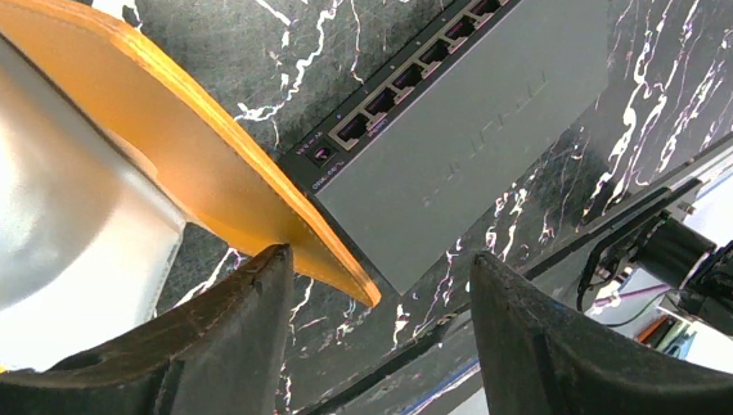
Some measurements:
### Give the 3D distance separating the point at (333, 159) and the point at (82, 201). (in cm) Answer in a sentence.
The Euclidean distance from the point at (333, 159) to the point at (82, 201) measures 8.2 cm.

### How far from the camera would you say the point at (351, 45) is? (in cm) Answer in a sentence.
In camera coordinates, the point at (351, 45) has a depth of 20.3 cm.

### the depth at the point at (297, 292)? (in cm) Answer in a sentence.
The distance between the lens and the point at (297, 292) is 26.6 cm.

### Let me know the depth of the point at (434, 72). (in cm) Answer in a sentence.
The distance between the lens and the point at (434, 72) is 20.7 cm.

